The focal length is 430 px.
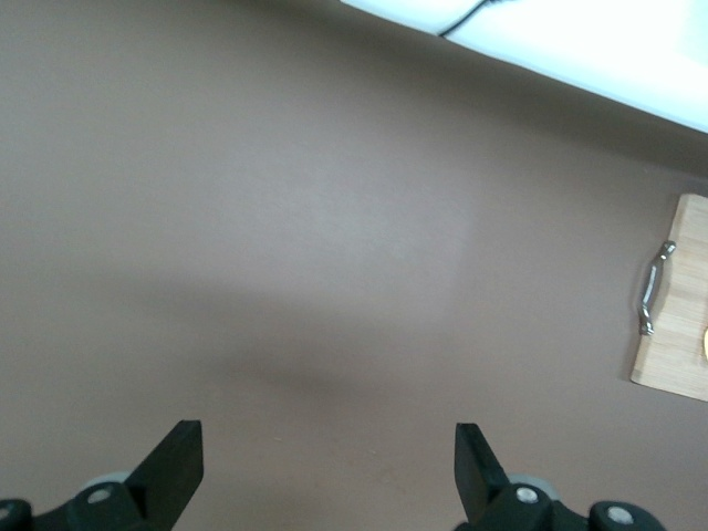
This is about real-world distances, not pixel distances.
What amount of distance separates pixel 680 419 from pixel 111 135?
757 mm

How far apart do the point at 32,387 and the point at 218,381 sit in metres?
0.196

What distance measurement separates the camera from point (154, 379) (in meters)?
0.471

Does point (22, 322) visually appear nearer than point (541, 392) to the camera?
Yes

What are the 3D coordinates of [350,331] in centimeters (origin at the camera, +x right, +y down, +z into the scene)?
(-0.8, 7.0, 49.1)

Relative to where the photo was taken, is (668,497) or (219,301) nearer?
(219,301)

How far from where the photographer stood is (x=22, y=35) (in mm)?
442

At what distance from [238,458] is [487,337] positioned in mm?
320

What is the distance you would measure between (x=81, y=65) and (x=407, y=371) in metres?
0.486

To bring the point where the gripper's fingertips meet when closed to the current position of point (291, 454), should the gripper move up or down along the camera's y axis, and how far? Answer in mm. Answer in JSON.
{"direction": "down", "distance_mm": 149}

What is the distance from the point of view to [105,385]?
1.530ft

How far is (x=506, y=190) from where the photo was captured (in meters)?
0.502

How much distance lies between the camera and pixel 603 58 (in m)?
0.432

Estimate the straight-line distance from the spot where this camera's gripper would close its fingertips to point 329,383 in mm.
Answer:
335

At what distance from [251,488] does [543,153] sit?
1.698ft

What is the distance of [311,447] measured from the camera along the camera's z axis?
493 millimetres

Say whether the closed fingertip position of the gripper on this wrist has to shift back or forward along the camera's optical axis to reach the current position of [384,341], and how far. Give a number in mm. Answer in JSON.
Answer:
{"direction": "forward", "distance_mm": 331}

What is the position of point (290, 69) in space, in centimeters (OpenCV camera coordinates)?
(-7.4, -22.2, 47.0)

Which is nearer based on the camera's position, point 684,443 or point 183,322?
point 183,322

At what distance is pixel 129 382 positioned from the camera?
0.469 meters

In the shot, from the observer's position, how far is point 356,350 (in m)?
0.493

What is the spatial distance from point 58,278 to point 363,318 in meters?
0.333

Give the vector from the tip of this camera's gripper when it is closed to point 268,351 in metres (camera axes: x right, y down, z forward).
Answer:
(-0.090, 0.029, 0.318)

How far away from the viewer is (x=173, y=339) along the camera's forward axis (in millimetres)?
471

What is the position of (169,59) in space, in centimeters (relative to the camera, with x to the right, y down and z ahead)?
(-20.2, -22.7, 45.7)
